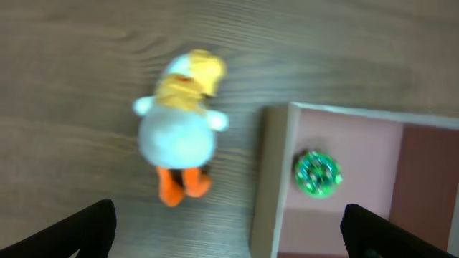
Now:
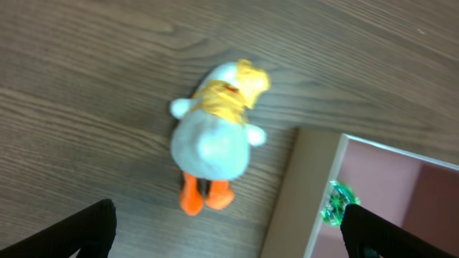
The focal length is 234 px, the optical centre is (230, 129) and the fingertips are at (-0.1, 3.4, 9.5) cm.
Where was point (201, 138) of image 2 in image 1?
[160, 131]
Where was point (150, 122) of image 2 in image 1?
[123, 124]
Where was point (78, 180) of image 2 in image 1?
[67, 189]
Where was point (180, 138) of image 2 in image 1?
[144, 134]
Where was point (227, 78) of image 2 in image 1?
[180, 69]
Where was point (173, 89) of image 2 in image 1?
[140, 89]
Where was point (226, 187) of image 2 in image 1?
[199, 174]
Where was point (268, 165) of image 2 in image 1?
[244, 149]
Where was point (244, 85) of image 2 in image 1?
[199, 74]
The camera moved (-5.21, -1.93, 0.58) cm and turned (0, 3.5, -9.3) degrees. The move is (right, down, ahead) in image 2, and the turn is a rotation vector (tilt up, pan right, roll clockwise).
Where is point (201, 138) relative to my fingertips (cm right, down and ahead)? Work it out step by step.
Same point in image 1: (160, 131)
Lens distortion: small
Without the rotation = (160, 131) rotated by (0, -3.5, 9.3) degrees = (145, 118)
Disparity in x = 145 − 201 = -56 px
Pixels from centre = 145 − 230 = -85 px
Depth = (focal length × move right − pixels from centre × move ahead) ÷ disparity = (234 × (-5.21) − (-85) × 0.58) ÷ (-56) = (-1219.14 − (-49.3)) ÷ (-56) = -1169.84 ÷ (-56) = 20.9 cm
Right of the camera = (x − centre x) × depth ÷ focal length = (201 − 230) × 20.9 ÷ 234 = -2.6 cm
Down from the camera = (y − centre y) × depth ÷ focal length = (138 − 129) × 20.9 ÷ 234 = 0.8 cm
From the fingertips = (right, down, depth) − fingertips = (-2.6, 0.8, 20.9) − (-0.1, 3.4, 9.5) = (-2.5, -2.6, 11.4) cm
If I closed now, would that point be between the fingertips? no
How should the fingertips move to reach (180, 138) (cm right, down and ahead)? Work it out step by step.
Same point in image 1: (144, 134)
Lens distortion: small
Without the rotation = (144, 134) rotated by (0, -3.5, 9.3) degrees = (128, 119)
Disparity in x = 128 − 180 = -52 px
Pixels from centre = 128 − 230 = -102 px
Depth = (focal length × move right − pixels from centre × move ahead) ÷ disparity = (234 × (-5.21) − (-102) × 0.58) ÷ (-52) = (-1219.14 − (-59.16)) ÷ (-52) = -1159.98 ÷ (-52) = 22.3 cm
Right of the camera = (x − centre x) × depth ÷ focal length = (180 − 230) × 22.3 ÷ 234 = -4.8 cm
Down from the camera = (y − centre y) × depth ÷ focal length = (138 − 129) × 22.3 ÷ 234 = 0.9 cm
From the fingertips = (right, down, depth) − fingertips = (-4.8, 0.9, 22.3) − (-0.1, 3.4, 9.5) = (-4.7, -2.5, 12.8) cm
If I closed now, would that point be between the fingertips? no
